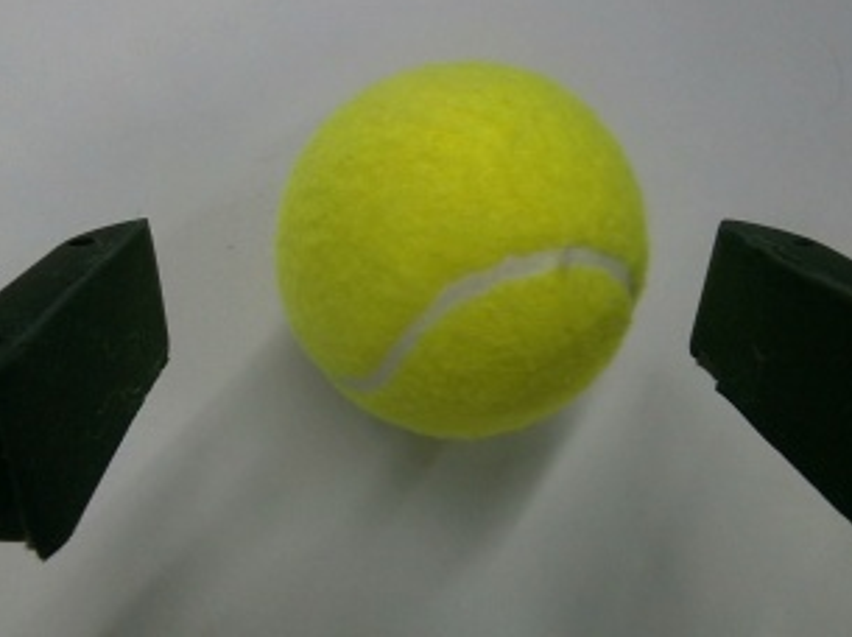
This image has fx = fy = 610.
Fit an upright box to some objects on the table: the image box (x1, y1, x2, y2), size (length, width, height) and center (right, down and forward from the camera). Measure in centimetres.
- yellow tennis ball: [277, 61, 648, 439], [5.5, 4.8, 6.6], [0.2, -0.4, 10.9] cm

